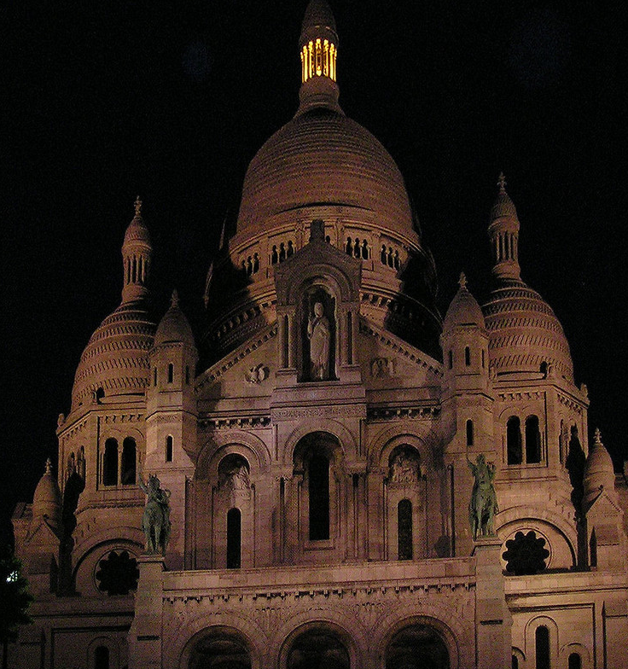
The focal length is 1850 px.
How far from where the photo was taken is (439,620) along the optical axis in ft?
204

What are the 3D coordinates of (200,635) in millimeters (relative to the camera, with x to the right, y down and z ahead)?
(-3911, 10327, 63355)

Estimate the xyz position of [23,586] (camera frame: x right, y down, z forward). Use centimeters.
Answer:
(-1079, 937, 6859)

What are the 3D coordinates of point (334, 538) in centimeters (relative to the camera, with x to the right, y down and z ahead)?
(77, 751, 6784)

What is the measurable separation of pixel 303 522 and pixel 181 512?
4.51 meters

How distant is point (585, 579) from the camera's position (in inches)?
2715

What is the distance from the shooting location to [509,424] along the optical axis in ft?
260

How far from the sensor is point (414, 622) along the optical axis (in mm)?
62653

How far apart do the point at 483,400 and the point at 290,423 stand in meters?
7.18

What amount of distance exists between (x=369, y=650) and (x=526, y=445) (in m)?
18.8

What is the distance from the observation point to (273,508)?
67920 mm

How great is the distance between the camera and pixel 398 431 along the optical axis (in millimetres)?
69277

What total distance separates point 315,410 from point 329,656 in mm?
9131

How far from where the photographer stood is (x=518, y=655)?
69.0m

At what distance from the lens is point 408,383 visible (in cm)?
6991

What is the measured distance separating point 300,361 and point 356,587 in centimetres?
1043

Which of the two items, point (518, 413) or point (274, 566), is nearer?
point (274, 566)

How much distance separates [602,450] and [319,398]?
14141 mm

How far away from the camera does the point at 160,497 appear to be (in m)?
64.9
